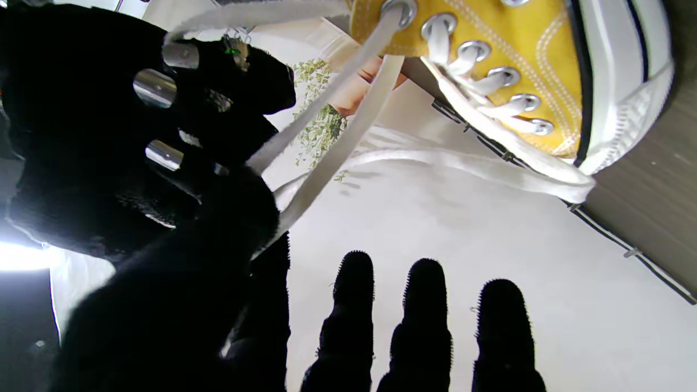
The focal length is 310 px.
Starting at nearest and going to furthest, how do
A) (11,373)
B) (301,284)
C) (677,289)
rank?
(677,289)
(301,284)
(11,373)

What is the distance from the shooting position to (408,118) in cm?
48.5

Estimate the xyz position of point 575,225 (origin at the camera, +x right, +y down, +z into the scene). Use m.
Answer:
(0.267, 0.035, 0.367)

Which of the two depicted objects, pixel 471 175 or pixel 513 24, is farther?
pixel 471 175

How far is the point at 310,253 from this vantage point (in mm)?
478

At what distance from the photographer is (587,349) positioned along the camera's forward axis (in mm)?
333

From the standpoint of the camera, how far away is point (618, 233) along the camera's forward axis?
31.7 centimetres

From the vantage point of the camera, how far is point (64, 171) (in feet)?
0.357

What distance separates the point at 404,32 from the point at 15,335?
3026mm

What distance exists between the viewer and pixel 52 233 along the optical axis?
10.7 cm

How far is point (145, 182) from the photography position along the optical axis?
0.122 m

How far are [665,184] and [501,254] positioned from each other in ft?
0.726

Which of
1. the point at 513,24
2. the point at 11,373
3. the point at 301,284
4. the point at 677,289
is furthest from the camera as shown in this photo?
the point at 11,373

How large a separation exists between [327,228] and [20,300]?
110.40 inches

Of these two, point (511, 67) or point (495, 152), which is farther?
point (495, 152)

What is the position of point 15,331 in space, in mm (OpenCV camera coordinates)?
(-2249, 910, 1873)

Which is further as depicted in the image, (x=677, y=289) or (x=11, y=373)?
(x=11, y=373)

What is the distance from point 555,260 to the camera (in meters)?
0.366

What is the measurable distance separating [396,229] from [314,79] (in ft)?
1.079

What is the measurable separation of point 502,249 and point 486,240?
0.068 feet

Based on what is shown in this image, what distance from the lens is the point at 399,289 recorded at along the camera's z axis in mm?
421

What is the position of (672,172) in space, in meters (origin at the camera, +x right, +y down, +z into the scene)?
(0.172, -0.012, 0.168)

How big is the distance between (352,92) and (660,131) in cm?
42.5
